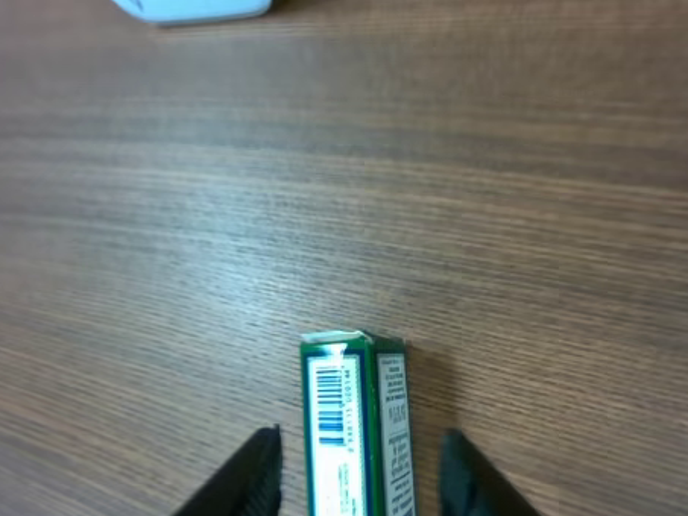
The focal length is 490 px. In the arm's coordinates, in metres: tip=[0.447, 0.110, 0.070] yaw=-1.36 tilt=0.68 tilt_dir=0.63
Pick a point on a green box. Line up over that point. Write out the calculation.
Green box: pixel (353, 361)
Where the gripper would land: (433, 412)
Offset right in the image ≈ -0.018 m
Offset up in the image ≈ 0.017 m
Image right, in the arm's axes = (cos(yaw), sin(yaw)) = (cos(-1.36), sin(-1.36)) = (0.209, -0.978)
Image up, in the arm's axes = (-sin(yaw), cos(yaw)) = (0.978, 0.209)
Move = offset right × image right + offset up × image up = -0.018 × (0.209, -0.978) + 0.017 × (0.978, 0.209) = (0.013, 0.021) m
New position = tip + move = (0.447, 0.110) + (0.013, 0.021) = (0.460, 0.131) m
Length of the move = √(0.013² + 0.021²) = 0.025 m
Lined up to begin with (within 0.02 m)? 0.025 ≥ 0.02, so no
